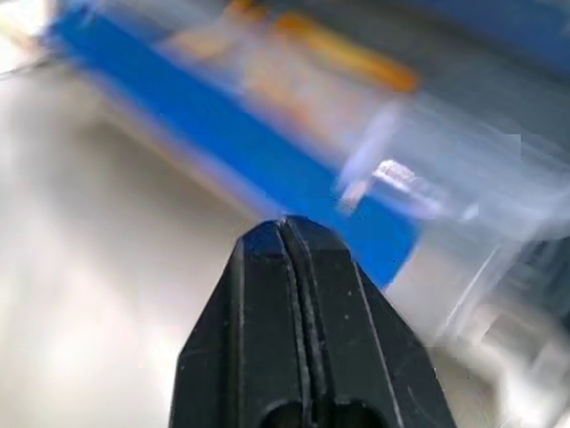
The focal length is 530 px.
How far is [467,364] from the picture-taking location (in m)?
0.182

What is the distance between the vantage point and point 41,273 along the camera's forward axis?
0.655 feet

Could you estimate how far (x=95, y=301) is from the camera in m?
0.193

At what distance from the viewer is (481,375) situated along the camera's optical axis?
182 millimetres

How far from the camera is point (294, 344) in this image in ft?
0.207

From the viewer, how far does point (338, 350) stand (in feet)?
0.203

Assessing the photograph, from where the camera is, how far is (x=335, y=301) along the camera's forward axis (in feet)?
0.224

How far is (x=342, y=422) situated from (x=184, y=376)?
19 millimetres

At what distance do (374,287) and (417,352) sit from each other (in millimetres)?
11

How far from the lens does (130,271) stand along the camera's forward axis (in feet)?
0.675

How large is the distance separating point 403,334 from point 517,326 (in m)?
0.113

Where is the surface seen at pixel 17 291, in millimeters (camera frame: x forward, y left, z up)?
(191, 99, -29)

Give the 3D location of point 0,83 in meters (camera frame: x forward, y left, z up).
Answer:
(0.302, 0.170, 0.078)

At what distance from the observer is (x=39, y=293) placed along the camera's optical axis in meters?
0.192

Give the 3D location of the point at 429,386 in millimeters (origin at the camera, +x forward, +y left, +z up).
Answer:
(63, -17, -20)

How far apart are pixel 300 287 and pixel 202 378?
0.017 meters

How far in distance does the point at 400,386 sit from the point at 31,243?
0.190 metres
